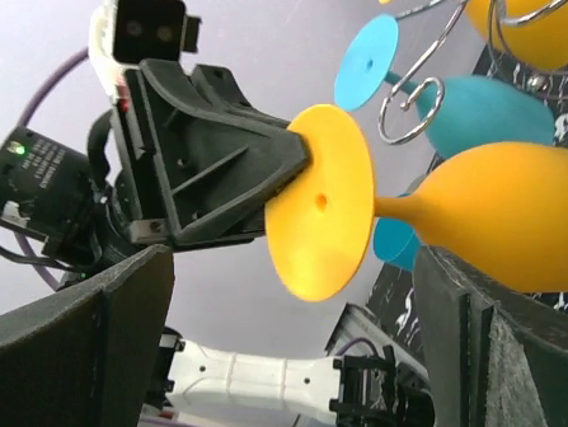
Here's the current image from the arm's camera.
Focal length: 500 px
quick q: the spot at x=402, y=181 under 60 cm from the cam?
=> no
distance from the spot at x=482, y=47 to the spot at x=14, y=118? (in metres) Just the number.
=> 0.768
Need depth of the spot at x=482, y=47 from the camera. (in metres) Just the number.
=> 0.871
